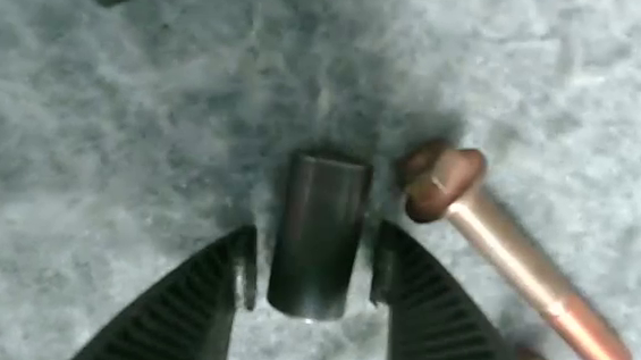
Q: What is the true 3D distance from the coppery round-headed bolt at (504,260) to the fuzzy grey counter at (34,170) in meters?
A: 0.122
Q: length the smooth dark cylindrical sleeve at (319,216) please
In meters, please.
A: 0.042
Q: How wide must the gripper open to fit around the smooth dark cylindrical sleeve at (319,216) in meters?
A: 0.020
